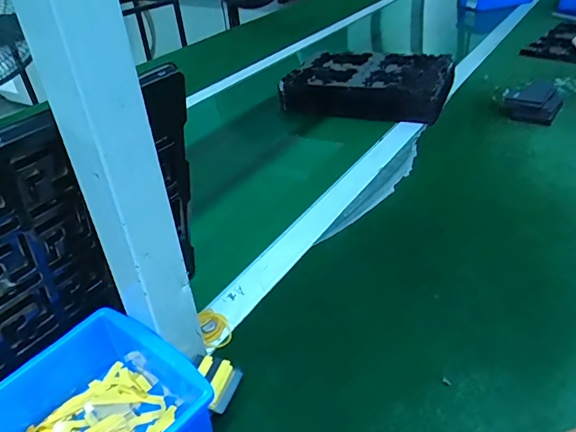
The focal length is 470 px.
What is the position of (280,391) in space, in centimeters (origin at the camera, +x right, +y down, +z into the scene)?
(-0.7, 14.8, 39.8)

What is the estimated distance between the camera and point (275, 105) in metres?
0.908

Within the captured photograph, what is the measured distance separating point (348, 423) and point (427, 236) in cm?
27.5

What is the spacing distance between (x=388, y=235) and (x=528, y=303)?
179 millimetres

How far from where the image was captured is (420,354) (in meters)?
0.424

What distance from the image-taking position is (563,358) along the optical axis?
15.65 inches

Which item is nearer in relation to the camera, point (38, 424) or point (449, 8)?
point (38, 424)

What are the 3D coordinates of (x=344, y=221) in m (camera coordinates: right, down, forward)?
(0.070, 0.007, 0.589)

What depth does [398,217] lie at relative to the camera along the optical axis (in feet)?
1.971

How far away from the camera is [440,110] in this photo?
0.796 metres

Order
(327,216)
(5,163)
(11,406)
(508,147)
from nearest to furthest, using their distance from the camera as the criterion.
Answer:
(5,163), (11,406), (327,216), (508,147)

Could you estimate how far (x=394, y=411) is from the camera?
379 millimetres

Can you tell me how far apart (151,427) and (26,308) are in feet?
0.427

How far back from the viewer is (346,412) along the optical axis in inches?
15.11

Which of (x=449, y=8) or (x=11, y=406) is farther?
(x=449, y=8)

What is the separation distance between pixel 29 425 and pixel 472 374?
356 mm

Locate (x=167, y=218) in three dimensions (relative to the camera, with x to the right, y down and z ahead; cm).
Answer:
(-8.7, 0.2, 34.1)

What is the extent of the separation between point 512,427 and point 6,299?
15.01 inches

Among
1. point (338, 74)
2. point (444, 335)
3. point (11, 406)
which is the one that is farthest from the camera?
point (338, 74)

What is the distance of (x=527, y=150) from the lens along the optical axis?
2.235 ft

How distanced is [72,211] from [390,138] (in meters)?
0.551

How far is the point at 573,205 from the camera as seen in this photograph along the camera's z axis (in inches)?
23.22
